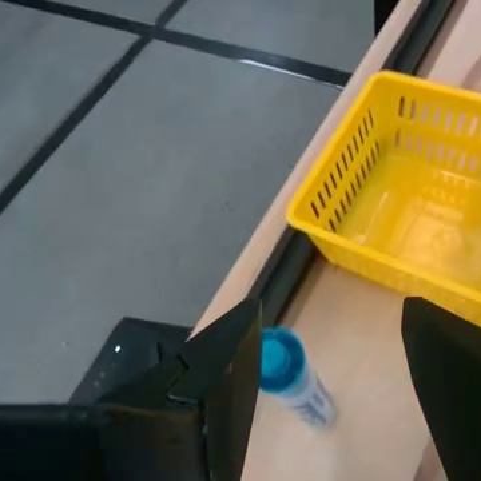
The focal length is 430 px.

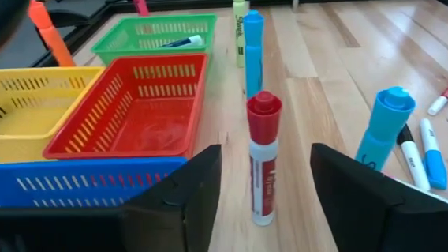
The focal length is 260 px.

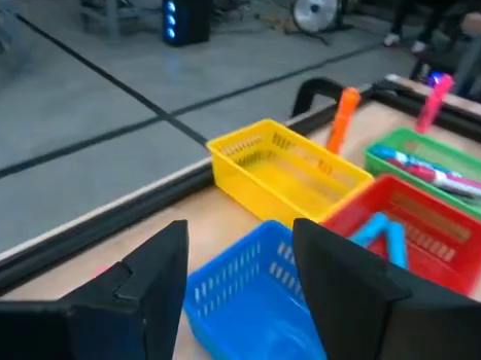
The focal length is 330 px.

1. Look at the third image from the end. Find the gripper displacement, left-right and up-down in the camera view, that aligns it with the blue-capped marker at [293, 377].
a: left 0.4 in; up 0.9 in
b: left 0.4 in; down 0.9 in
b: left 0.4 in; down 0.9 in
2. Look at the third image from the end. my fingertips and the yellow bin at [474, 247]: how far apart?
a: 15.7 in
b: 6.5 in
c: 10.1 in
b: 6.5 in
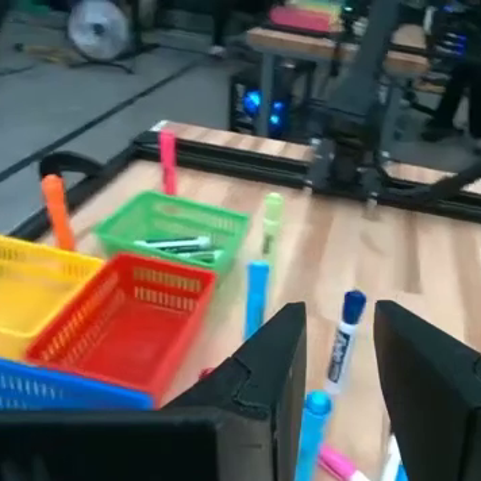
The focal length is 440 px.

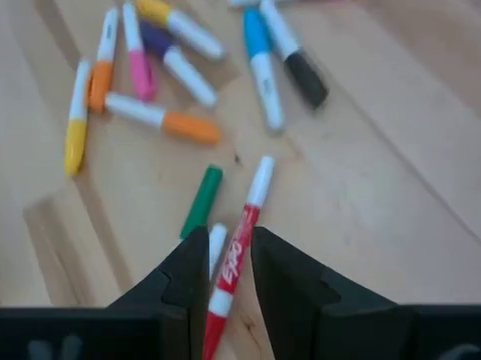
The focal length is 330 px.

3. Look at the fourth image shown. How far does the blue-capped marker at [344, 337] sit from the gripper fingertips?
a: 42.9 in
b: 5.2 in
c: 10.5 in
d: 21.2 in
c: 10.5 in
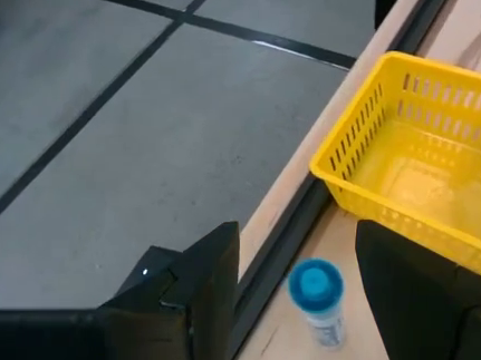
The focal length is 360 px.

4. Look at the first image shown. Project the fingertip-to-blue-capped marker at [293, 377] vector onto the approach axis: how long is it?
0.2 in
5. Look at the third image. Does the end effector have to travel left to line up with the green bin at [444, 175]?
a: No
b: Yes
a: No
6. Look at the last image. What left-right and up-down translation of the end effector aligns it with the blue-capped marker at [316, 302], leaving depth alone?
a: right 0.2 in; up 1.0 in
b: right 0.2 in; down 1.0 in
b: right 0.2 in; down 1.0 in
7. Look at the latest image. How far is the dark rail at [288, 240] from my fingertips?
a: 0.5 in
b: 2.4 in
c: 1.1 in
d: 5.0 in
d: 5.0 in
